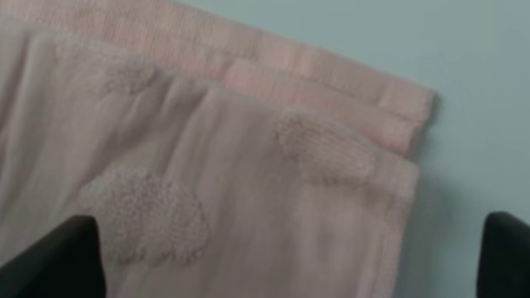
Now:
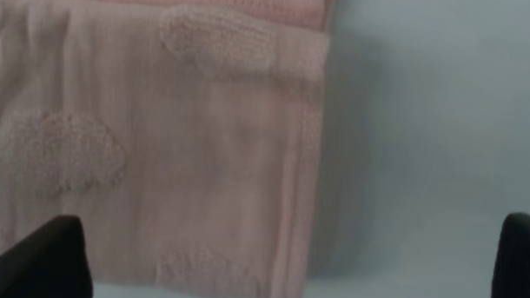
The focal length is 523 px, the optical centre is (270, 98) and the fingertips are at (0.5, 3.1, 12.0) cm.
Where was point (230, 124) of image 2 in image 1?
[314, 227]
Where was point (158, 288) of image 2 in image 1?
out of view
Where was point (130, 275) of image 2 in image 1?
out of view
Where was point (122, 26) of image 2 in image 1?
[248, 111]
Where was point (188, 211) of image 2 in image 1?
out of view
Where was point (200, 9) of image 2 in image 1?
[316, 114]
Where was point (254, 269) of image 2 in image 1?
out of view
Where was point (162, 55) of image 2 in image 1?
[272, 145]
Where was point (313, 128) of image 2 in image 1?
[392, 249]
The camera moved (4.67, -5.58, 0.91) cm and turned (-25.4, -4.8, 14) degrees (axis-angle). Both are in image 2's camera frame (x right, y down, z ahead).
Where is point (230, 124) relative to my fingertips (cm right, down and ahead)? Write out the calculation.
Same point in image 1: (314, 227)
Lens distortion: small
Without the rotation = (314, 227) rotated by (25.4, 4.8, -14) degrees = (360, -27)
Shift in y = -27 - 124 = -151 px
Pixels from centre = -27 - 98 = -125 px
Depth = (focal length × move down - pixels from centre × move ahead) / shift = (523 × (-5.58) - (-125) × 0.91) / (-151) = (-2918.34 - (-113.75)) / (-151) = -2804.59 / (-151) = 18.6 cm
Right of the camera = (x - centre x) × depth / focal length = (230 - 270) × 18.6 / 523 = -1.4 cm
Down from the camera = (y - centre y) × depth / focal length = (124 - 98) × 18.6 / 523 = 0.9 cm
Offset = (right, down, depth) - fingertips = (-1.4, 0.9, 18.6) - (0.5, 3.1, 12.0) = (-1.9, -2.2, 6.6) cm
Is that point where the fingertips would close? no
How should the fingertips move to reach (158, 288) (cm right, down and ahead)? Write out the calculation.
Same point in image 1: out of view, so can't triangulate
Depth by eye ≈ 19.2 cm
Right of the camera = (x - centre x) × depth / focal length = (158 - 270) × 19.2 / 523 = -4.1 cm
Down from the camera = (y - centre y) × depth / focal length = (288 - 98) × 19.2 / 523 = 7.0 cm
Offset = (right, down, depth) - fingertips = (-4.1, 7.0, 19.2) - (0.5, 3.1, 12.0) = (-4.6, 3.9, 7.2) cm
Is that point where the fingertips would close? no
